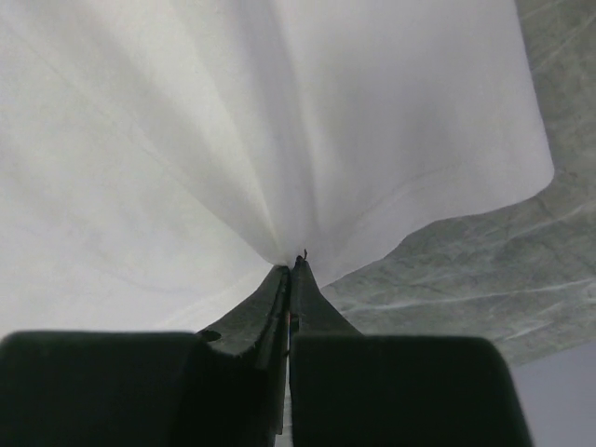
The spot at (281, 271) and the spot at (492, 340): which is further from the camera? The spot at (492, 340).
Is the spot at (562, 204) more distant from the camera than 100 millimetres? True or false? True.
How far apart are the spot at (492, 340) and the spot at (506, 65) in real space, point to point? 203 millimetres.
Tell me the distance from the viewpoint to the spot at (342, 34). 101 millimetres.
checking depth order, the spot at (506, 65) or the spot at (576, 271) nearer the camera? The spot at (506, 65).
